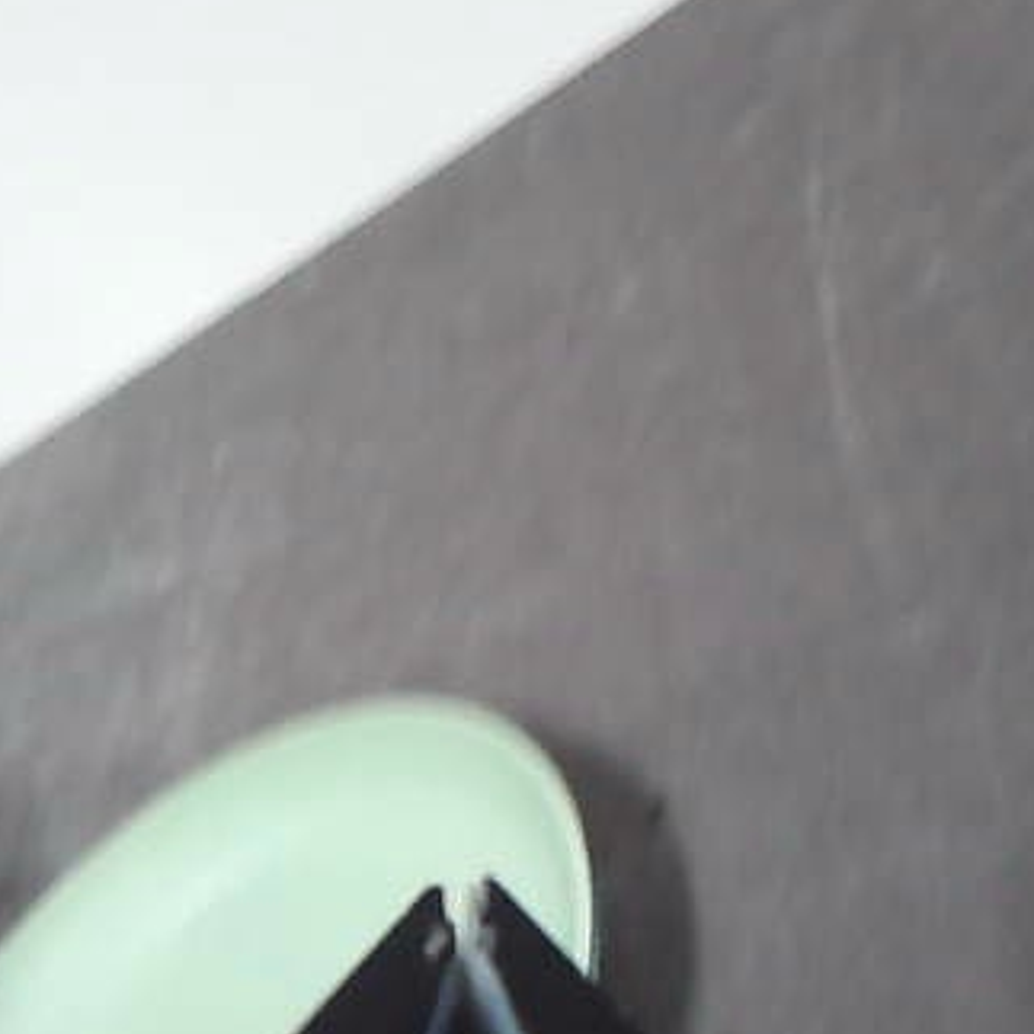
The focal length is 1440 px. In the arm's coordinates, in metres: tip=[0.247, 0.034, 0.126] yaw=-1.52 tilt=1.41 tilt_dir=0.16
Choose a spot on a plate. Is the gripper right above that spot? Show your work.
Plate: at (219, 971)
Where the gripper would land: below the picture
Gap right in the picture: about -0.138 m
Gap up in the picture: about 0.157 m
Picture right, in the arm's axes = (cos(yaw), sin(yaw)) = (cos(-1.52), sin(-1.52)) = (0.051, -0.999)
Picture up, in the arm's axes = (-sin(yaw), cos(yaw)) = (0.999, 0.051)
Move = gap right * picture right + gap up * picture up = -0.138 * (0.051, -0.999) + 0.157 * (0.999, 0.051) = (0.150, 0.146) m
Goal = tip + move = (0.247, 0.034) + (0.150, 0.146) = (0.397, 0.180) m
Length of the move = sqrt(0.150^2 + 0.146^2) = 0.209 m
Lined up (within 0.02 m)? 0.209 >= 0.02, so no
